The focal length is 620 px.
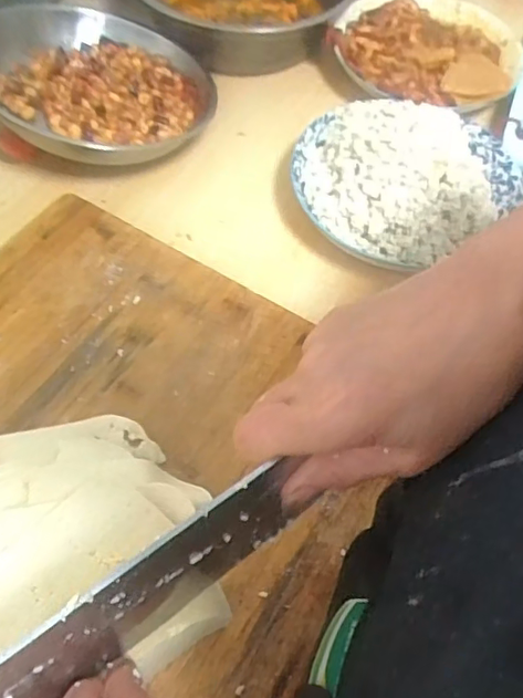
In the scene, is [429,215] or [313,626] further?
[429,215]

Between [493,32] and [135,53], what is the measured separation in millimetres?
389

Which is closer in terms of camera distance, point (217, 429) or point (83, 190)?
point (217, 429)

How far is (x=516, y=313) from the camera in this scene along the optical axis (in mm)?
235

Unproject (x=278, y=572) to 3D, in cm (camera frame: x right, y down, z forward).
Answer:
(1.0, 13.8, 37.5)

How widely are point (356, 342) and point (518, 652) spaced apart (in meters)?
0.120

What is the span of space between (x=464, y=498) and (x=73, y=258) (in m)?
0.377

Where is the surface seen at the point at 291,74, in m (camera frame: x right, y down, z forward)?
(0.030, -0.282, 0.665)

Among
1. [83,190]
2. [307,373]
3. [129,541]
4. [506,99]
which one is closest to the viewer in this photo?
[307,373]

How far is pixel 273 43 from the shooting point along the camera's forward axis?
24.87 inches

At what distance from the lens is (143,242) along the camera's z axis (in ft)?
1.674

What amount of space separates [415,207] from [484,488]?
348 millimetres

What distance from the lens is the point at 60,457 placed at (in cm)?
37.5

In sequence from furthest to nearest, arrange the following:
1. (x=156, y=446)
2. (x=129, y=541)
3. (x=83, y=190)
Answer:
(x=83, y=190) > (x=156, y=446) > (x=129, y=541)

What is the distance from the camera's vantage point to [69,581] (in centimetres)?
32.5

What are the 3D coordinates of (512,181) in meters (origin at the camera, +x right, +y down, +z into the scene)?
(0.220, -0.146, 0.566)

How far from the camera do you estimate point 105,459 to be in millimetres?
376

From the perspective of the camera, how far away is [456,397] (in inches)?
9.03

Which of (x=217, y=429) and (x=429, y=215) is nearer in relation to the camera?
(x=217, y=429)

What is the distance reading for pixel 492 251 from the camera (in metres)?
0.250

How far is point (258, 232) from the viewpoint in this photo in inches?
22.25

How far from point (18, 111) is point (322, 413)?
48.4 centimetres

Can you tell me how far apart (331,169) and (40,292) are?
0.265 metres
